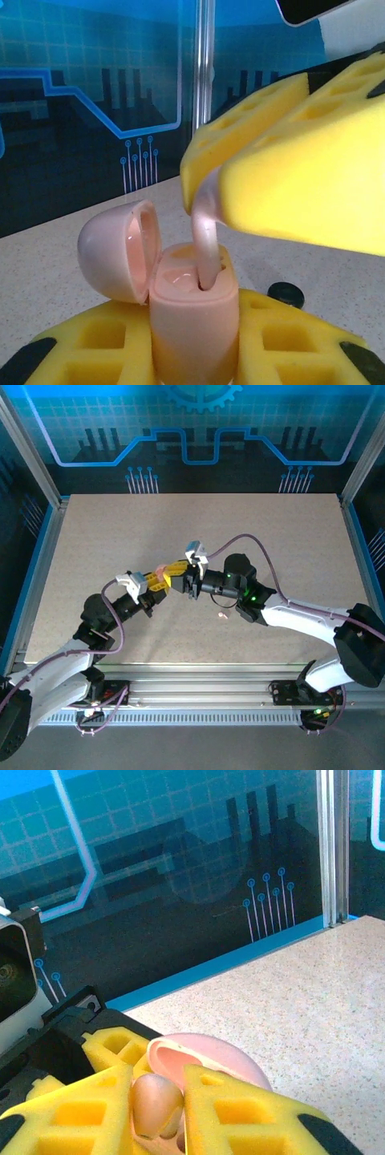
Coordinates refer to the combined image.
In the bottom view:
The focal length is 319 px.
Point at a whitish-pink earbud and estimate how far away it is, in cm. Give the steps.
Position in the image: (157, 1102)
Edge pixels: (157, 1075), (157, 1136)
Span in pixels = 1136 - 1075 = 61 px
Real span ≈ 1.5 cm
Distance from the camera = focal length · real span / span in pixels = 319 · 1.5 / 61 = 7.8 cm
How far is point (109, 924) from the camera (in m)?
0.625
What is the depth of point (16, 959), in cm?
12.6
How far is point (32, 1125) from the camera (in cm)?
6.0
